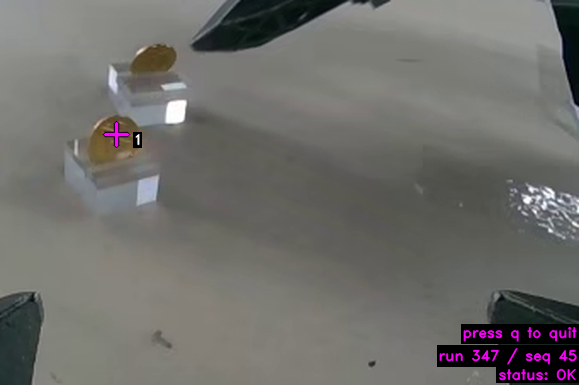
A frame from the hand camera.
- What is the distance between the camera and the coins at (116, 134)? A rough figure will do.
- 262 millimeters.
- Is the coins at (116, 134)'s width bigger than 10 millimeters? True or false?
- True.
